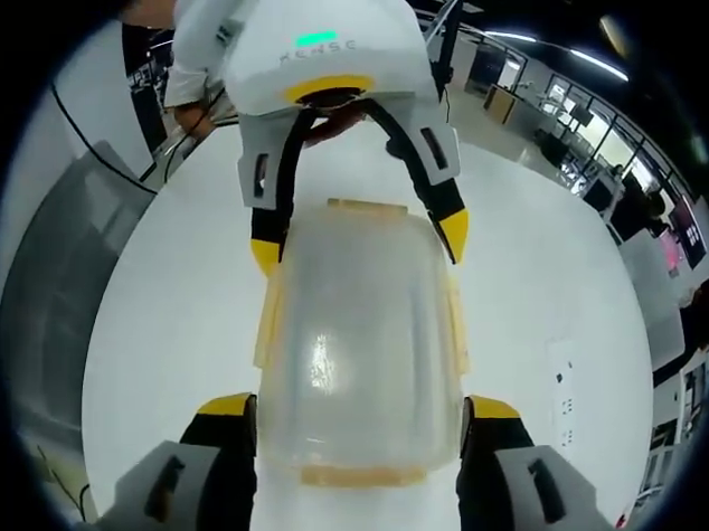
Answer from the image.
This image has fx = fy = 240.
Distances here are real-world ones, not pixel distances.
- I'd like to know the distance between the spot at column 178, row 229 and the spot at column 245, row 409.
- Approximately 26.8 centimetres
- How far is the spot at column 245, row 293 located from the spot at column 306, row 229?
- Approximately 8.9 centimetres
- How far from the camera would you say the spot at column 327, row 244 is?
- Approximately 17.9 centimetres
